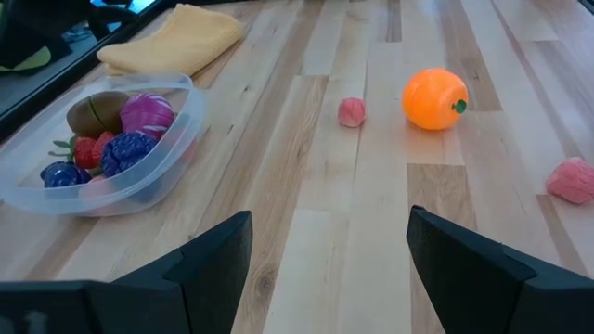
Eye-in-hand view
where's the small pink crinkled toy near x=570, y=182 relative to the fingertips? xyz in cm, axes x right, y up, z forward -> [18.0, 1.1, 9.9]
